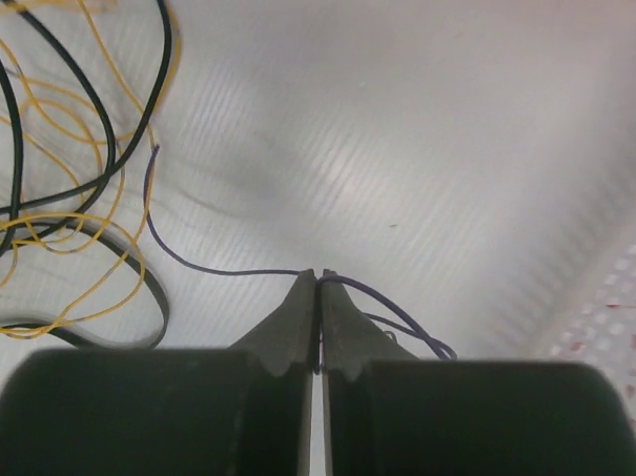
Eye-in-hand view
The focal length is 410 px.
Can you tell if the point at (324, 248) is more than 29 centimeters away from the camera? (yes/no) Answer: no
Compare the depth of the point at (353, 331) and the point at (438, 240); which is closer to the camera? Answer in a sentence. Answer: That would be the point at (353, 331).
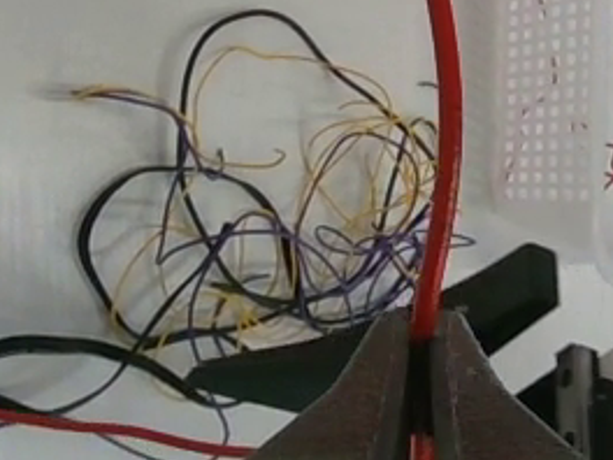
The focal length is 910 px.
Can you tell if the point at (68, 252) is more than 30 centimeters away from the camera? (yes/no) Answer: yes
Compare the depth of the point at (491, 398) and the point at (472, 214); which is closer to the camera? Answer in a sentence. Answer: That would be the point at (491, 398).
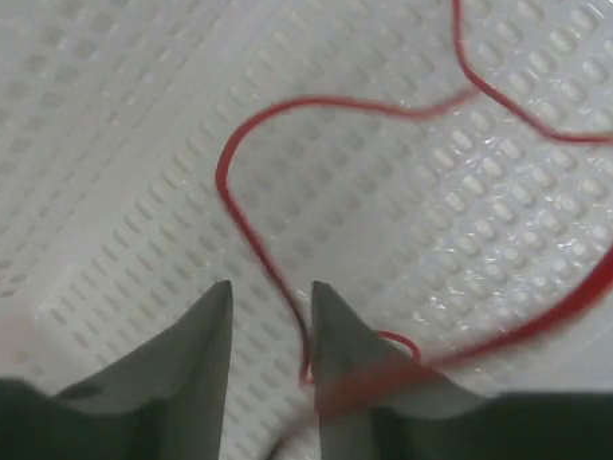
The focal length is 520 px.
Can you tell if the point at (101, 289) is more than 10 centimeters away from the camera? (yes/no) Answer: yes
